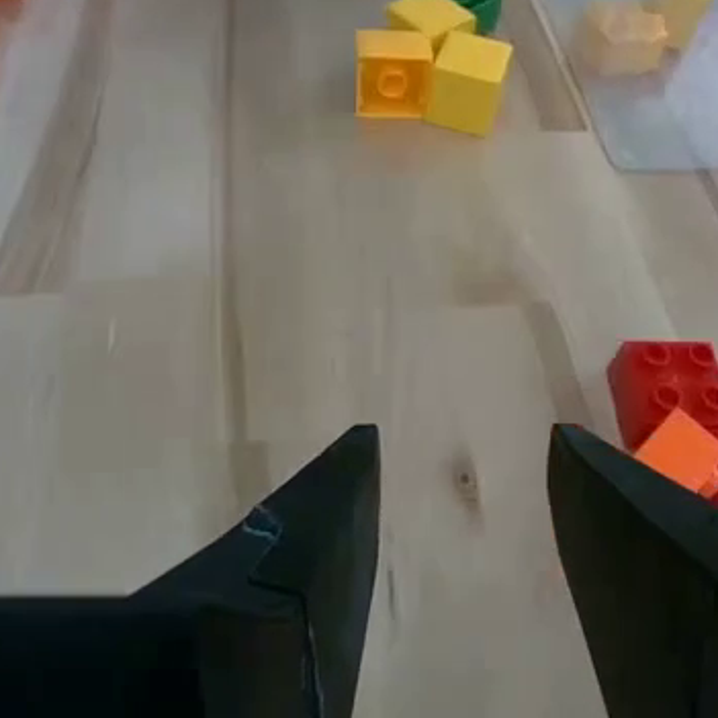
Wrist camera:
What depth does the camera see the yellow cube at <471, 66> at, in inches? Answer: 11.3 in
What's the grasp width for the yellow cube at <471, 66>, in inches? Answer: 1.2 in
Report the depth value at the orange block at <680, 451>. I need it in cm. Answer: 19.0 cm
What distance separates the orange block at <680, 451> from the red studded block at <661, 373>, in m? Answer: 0.035 m
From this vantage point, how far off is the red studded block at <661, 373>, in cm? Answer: 21.7 cm
